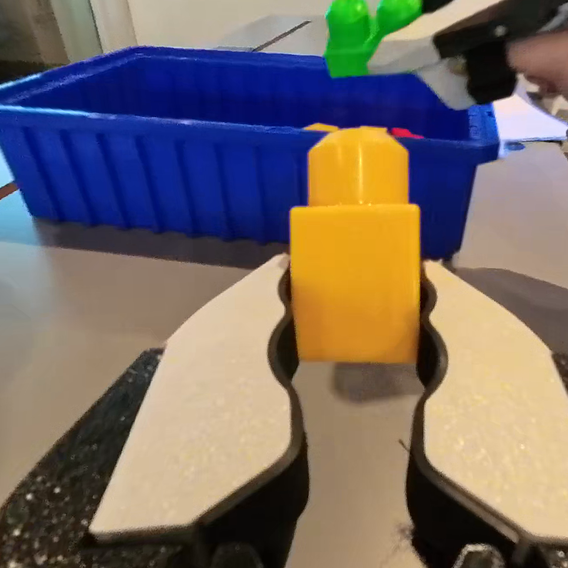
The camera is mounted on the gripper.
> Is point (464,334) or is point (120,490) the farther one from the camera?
Point (464,334).
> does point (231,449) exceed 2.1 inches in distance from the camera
Yes.
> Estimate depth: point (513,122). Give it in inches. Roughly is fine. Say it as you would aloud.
Twenty-six inches.
